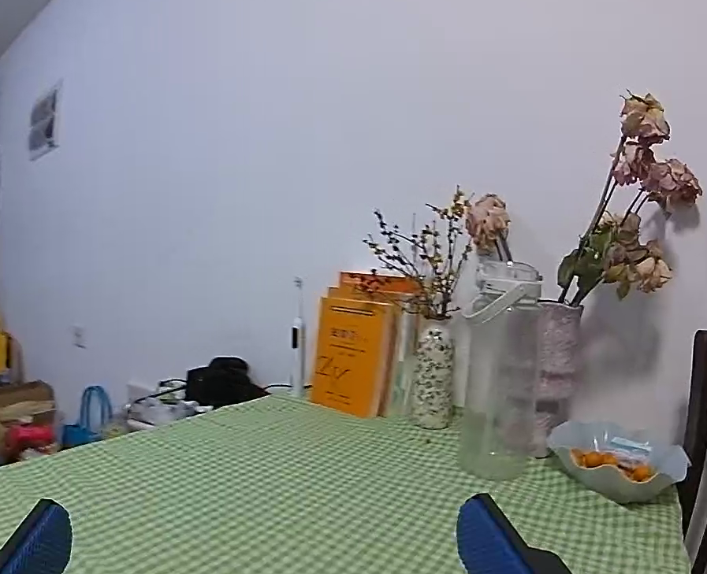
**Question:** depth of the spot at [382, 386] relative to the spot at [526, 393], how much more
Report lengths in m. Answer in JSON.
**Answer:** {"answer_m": 0.256}

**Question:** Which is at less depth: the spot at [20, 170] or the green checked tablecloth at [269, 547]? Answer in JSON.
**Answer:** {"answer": "green checked tablecloth at [269, 547]"}

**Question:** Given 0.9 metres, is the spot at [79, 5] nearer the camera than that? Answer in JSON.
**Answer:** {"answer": false}

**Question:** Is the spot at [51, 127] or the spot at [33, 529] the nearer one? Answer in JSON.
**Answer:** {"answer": "spot at [33, 529]"}

